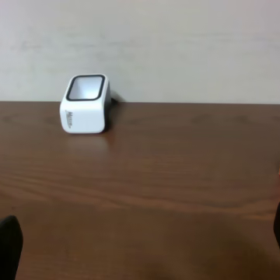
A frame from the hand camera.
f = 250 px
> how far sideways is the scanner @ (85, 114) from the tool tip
It comes to 10.2 centimetres to the left.
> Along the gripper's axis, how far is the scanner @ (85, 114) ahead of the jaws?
Roughly 36.9 centimetres.
